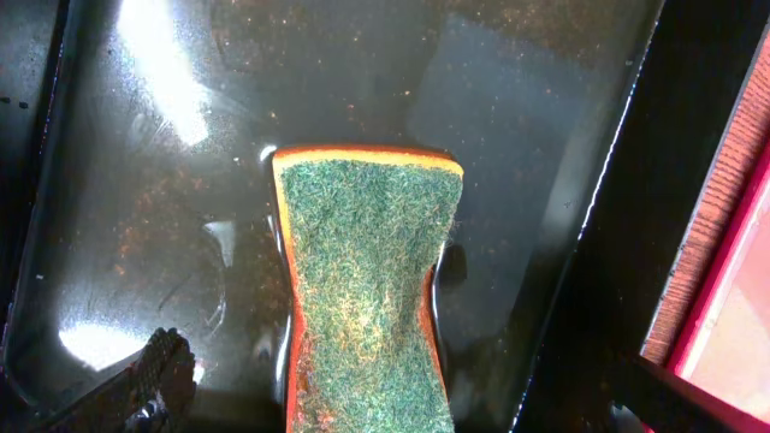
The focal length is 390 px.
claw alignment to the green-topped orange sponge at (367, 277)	0.5 cm left / 0.4 cm up
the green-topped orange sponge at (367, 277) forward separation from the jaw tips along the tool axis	2.7 cm
